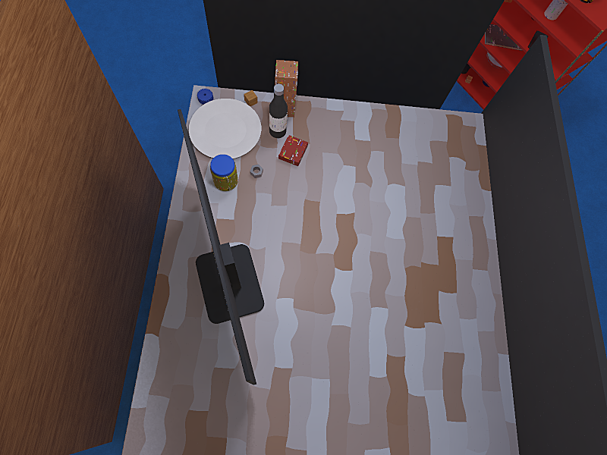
[request] quick q: the box at (x=293, y=150) under 0.7 m from the cam? Yes or no?
[reply] No
[request] What depth does the camera see the plate at (x=224, y=128) at? Answer in m. Round it. Number only.
[reply] 1.5
[request] Can you tell how far the monitor at (x=210, y=277) is from the camera? Answer in m. Round it. Number only.
[reply] 1.3
